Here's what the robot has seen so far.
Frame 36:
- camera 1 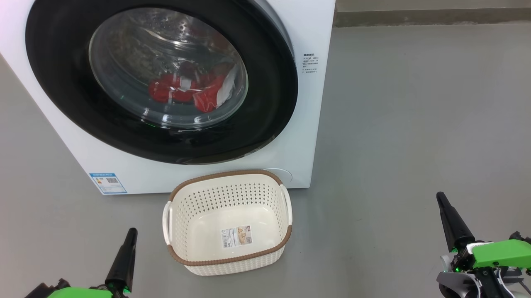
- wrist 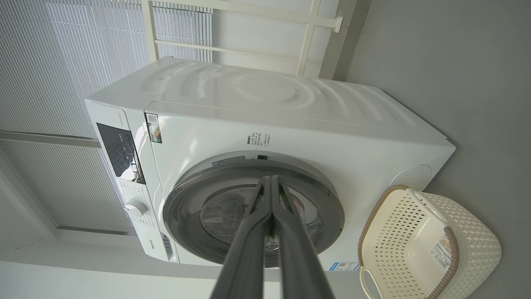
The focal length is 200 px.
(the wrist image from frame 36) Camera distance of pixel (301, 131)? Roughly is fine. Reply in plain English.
The z-distance from the camera to pixel (301, 131) is 41 cm.
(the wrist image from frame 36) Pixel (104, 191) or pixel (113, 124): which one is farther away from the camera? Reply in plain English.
In terms of distance to the camera, between pixel (104, 191) and pixel (113, 124) the larger belongs to pixel (104, 191).
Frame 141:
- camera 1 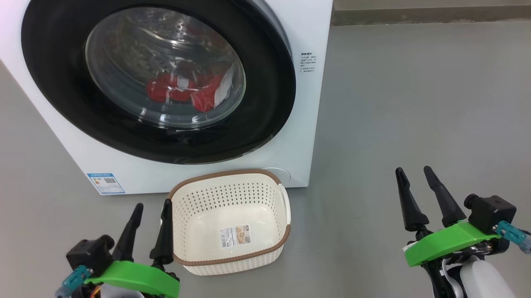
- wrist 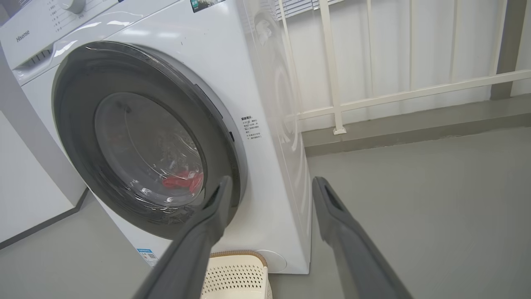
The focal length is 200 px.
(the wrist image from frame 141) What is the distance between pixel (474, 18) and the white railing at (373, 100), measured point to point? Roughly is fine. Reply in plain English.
Pixel (474, 18) and the white railing at (373, 100) sit about 55 cm from each other.
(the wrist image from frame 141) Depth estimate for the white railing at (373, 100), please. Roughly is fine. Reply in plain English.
The estimated depth of the white railing at (373, 100) from the camera is 103 cm.
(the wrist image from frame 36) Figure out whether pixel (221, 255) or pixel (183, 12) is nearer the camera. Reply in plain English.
Looking at pixel (183, 12) and pixel (221, 255), what sits nearer the lens is pixel (221, 255).
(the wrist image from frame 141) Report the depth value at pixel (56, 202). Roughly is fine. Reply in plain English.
Relative to the camera, pixel (56, 202) sits at a depth of 135 cm.
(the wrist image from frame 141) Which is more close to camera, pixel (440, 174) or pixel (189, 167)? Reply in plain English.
Of pixel (440, 174) and pixel (189, 167), the camera is closer to pixel (189, 167).
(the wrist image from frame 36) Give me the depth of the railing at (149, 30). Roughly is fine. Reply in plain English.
The z-distance from the camera to the railing at (149, 30) is 88 cm.
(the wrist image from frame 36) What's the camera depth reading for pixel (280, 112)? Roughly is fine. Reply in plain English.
The depth of pixel (280, 112) is 45 cm.
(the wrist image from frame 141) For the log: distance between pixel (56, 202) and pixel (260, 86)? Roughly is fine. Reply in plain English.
The real-world distance between pixel (56, 202) and pixel (260, 86) is approximately 183 cm.
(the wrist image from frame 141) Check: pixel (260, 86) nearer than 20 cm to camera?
no
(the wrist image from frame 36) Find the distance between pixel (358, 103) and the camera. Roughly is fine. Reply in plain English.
Looking through the camera, pixel (358, 103) is about 55 cm away.
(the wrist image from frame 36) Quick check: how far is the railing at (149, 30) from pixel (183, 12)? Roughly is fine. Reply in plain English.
The railing at (149, 30) and pixel (183, 12) are 20 cm apart.
